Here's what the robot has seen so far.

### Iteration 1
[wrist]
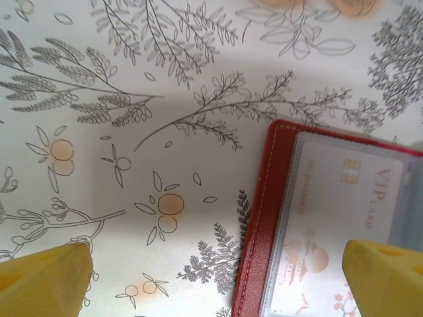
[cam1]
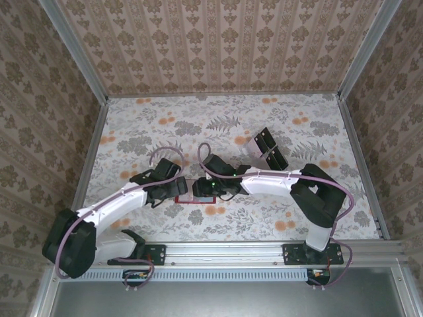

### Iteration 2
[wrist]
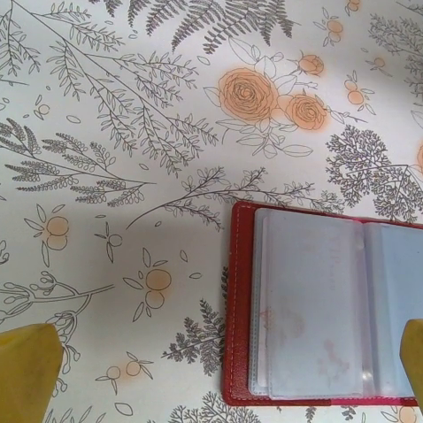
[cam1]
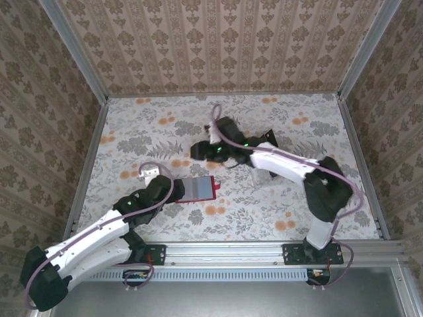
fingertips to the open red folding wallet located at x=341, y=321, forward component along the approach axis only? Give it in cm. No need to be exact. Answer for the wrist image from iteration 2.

roughly 7 centimeters

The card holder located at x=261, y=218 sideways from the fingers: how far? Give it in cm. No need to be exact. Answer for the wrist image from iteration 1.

right by 2 centimeters

